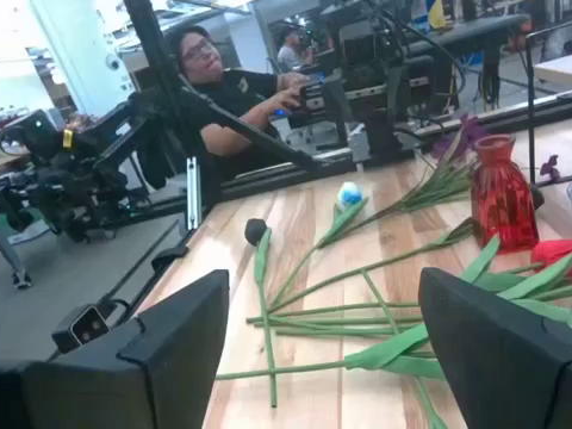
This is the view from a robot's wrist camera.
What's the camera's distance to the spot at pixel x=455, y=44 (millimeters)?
The spot at pixel x=455, y=44 sits 1115 millimeters from the camera.

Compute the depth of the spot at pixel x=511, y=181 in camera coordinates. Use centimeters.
The distance from the camera to the spot at pixel x=511, y=181 is 36.2 centimeters.

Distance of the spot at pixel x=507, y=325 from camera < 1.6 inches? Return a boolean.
false

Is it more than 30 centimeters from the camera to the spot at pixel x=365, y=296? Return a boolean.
true

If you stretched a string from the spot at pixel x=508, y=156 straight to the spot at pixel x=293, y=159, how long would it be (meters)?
The vector from the spot at pixel x=508, y=156 to the spot at pixel x=293, y=159 has a length of 0.439 meters.

